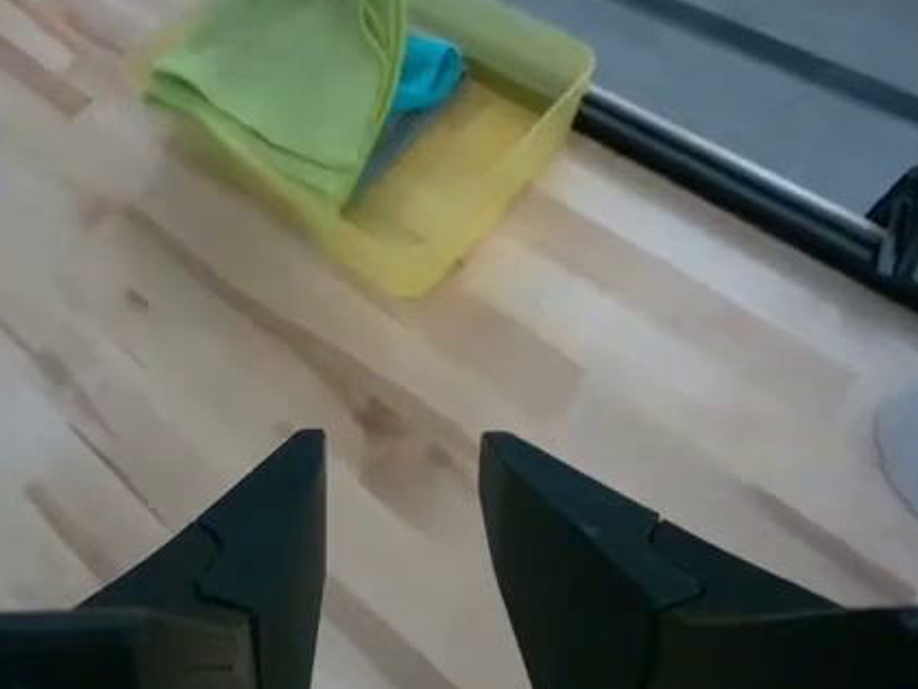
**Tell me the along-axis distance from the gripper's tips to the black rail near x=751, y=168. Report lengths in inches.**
13.7 in

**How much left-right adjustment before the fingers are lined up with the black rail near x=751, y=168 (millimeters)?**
Right by 232 mm

